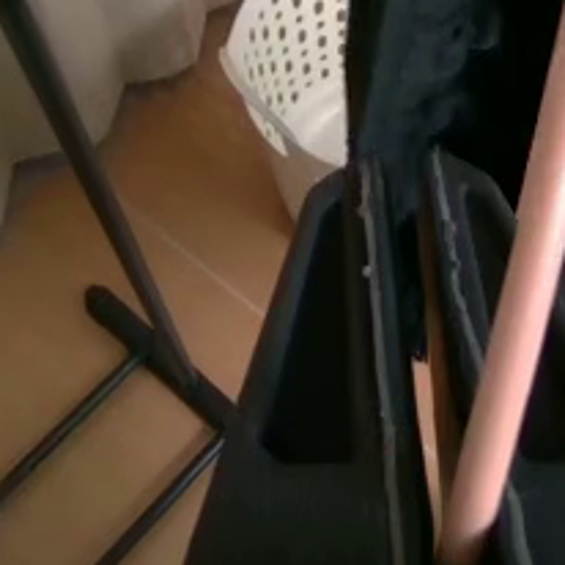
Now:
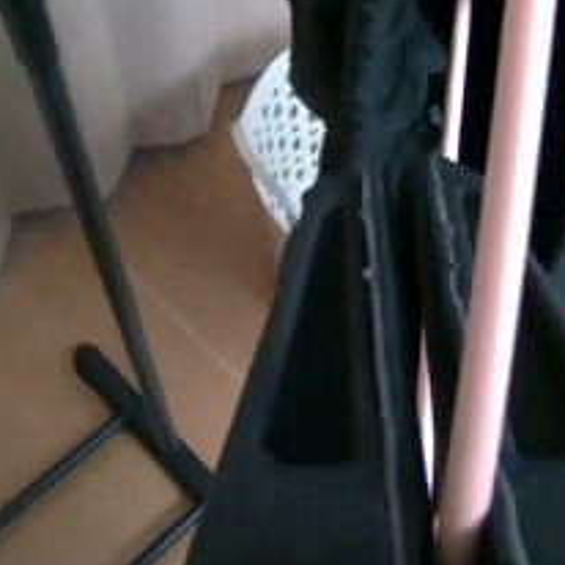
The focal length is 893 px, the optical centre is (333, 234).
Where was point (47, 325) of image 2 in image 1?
[61, 269]
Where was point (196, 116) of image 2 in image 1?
[183, 47]
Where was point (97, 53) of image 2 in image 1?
out of view
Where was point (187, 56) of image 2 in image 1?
out of view
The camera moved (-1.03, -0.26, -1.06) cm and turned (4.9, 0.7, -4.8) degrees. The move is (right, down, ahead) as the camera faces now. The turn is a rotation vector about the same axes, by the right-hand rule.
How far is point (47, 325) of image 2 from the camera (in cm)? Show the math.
In image 1: (61, 269)
Lens distortion: small
Without the rotation = (61, 269) rotated by (-4.9, -0.7, 4.8) degrees = (42, 322)
Disparity in x = 42 − 47 = -5 px, too small to triangulate
Depth by eye ≈ 129.0 cm
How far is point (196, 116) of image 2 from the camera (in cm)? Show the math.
In image 1: (183, 47)
Lens distortion: small
Without the rotation = (183, 47) rotated by (-4.9, -0.7, 4.8) degrees = (187, 113)
Disparity in x = 187 − 196 = -9 px, too small to triangulate
Depth by eye ≈ 141.0 cm
